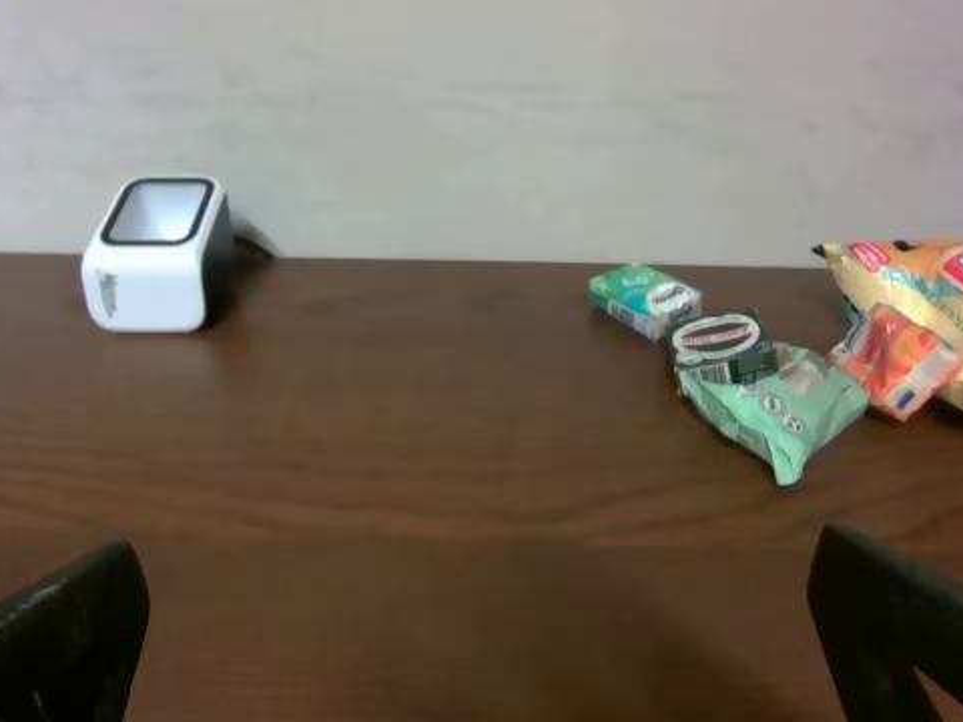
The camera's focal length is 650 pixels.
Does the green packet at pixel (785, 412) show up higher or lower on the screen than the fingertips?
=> higher
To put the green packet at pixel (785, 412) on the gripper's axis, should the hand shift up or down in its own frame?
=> down
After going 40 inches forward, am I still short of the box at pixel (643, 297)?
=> no
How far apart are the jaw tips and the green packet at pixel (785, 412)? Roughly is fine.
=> about 33 centimeters
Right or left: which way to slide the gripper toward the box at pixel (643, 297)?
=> right
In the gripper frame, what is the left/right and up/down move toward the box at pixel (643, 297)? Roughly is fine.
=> right 14 centimeters, down 10 centimeters
